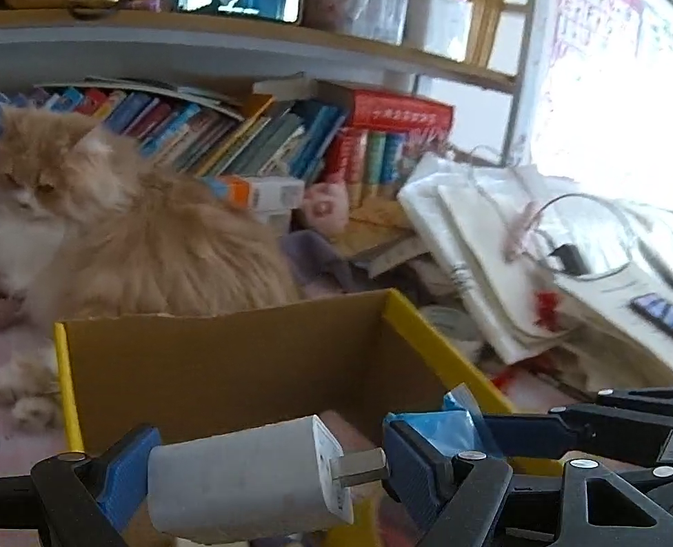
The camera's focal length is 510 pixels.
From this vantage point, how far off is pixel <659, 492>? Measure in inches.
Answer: Estimated at 4.4 in.
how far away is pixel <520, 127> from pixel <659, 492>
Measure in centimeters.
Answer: Close to 79.0 cm.
